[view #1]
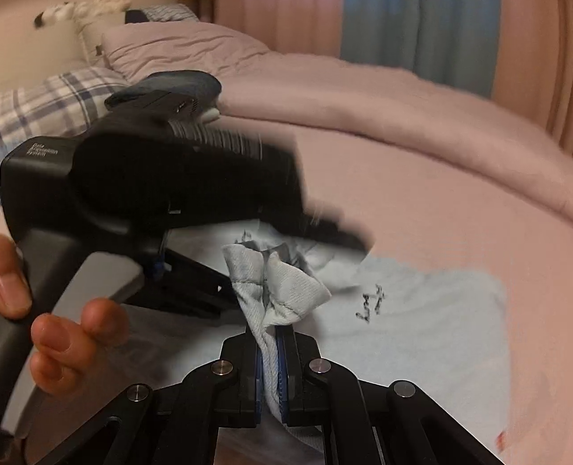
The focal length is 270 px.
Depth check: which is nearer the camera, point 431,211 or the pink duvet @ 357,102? Point 431,211 is closest.
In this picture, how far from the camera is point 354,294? 17.4 centimeters, roughly.
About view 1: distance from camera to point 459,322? I'd estimate 15.7 centimeters.
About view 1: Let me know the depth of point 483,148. The camera is 40.9 centimeters from point 483,148.
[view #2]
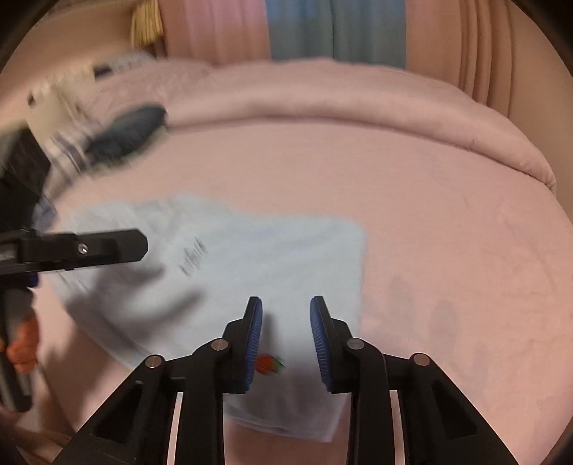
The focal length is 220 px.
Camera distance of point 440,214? 23.4 centimeters, roughly.
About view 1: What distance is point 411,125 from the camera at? Looks like 45.8 centimeters.
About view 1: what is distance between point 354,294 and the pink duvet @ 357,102 roughly 45.1 centimeters
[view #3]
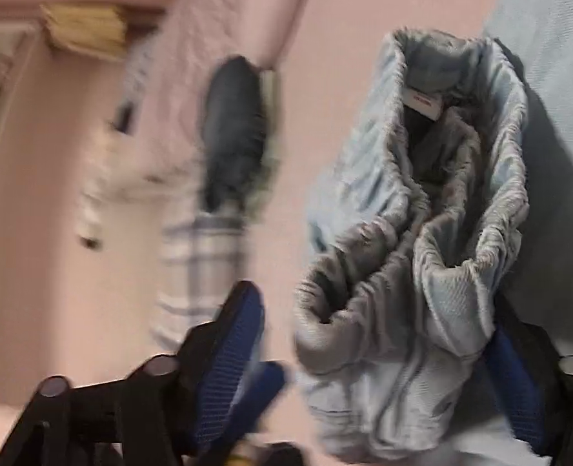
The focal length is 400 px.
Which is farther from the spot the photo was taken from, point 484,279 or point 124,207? Point 124,207, I'd say.
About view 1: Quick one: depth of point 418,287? Roughly 17.9 centimeters from the viewpoint.
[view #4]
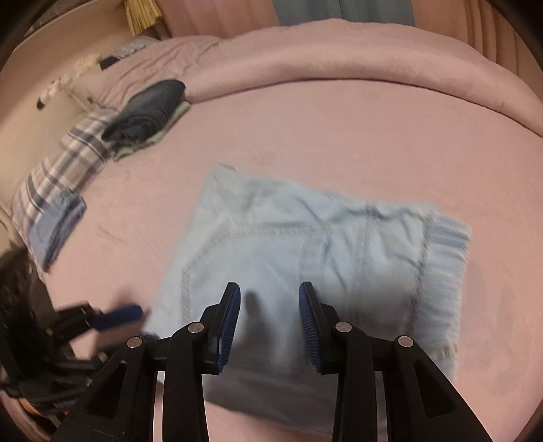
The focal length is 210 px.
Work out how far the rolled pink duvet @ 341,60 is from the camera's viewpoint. I'd say 34.2 centimeters.
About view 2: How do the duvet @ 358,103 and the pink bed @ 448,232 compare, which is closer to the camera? That's the pink bed.
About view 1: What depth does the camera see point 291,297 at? Maybe 10.7 centimeters.
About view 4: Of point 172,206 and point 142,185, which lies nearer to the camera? That would be point 172,206.
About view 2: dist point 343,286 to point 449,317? approx 10.0 centimeters
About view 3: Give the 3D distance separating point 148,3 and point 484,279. About 181.4 centimeters, straight-line.
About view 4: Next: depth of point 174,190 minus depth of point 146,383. About 24.6 centimeters further away.
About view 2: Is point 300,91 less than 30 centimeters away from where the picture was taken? no
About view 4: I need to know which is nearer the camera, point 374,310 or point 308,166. It looks like point 374,310 is nearer.
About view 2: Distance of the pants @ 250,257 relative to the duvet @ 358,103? roughly 41.3 centimeters
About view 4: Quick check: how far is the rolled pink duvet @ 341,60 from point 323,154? ~30.0 centimeters
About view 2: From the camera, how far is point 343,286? 16.9 centimeters from the camera.
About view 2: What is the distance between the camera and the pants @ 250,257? 19.9 centimeters from the camera.
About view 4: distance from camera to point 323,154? Looks like 24.2 centimeters.
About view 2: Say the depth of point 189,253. Approximately 20.7 centimeters.
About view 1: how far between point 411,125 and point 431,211 It's about 22.8 centimeters.
